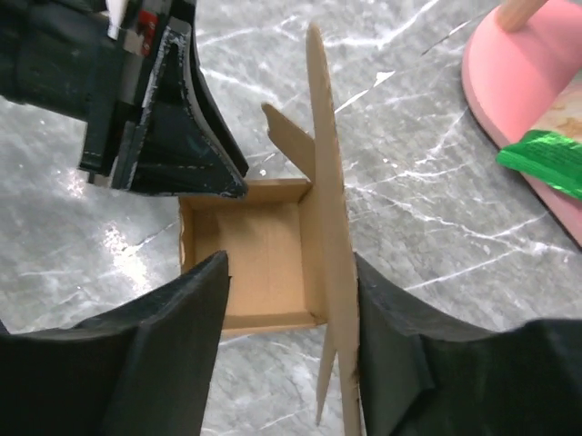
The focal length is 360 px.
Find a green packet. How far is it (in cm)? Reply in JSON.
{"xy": [548, 156], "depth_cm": 30.7}
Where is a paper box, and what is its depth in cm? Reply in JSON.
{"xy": [284, 236], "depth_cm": 33.1}
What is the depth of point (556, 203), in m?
0.338
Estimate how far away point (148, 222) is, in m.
0.323
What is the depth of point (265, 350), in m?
0.314
